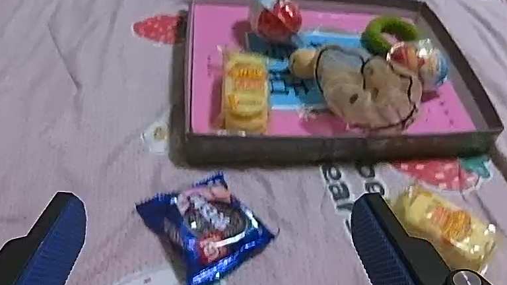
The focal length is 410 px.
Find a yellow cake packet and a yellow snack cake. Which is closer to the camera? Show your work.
Yellow cake packet: at (461, 239), depth ≈ 23.9 cm
Yellow snack cake: at (245, 87), depth ≈ 34.7 cm
Depths: 23.9 < 34.7
Closer: yellow cake packet
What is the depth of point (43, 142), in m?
0.311
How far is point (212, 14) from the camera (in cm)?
47.2
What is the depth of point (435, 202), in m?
0.270
